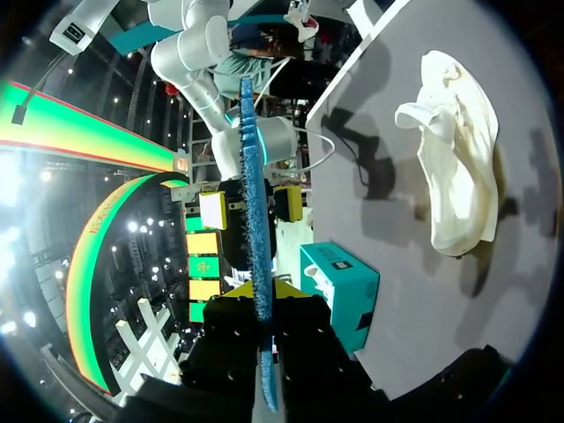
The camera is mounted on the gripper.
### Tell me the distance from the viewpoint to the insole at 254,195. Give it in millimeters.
It's 76mm away.

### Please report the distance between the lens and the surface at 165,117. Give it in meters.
The surface at 165,117 sits about 5.225m away.

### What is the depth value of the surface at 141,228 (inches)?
Maybe 179.9in.

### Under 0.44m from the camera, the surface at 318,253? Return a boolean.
False

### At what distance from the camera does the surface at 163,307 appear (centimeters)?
Approximately 497.6cm.

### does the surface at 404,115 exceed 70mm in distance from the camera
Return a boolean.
True

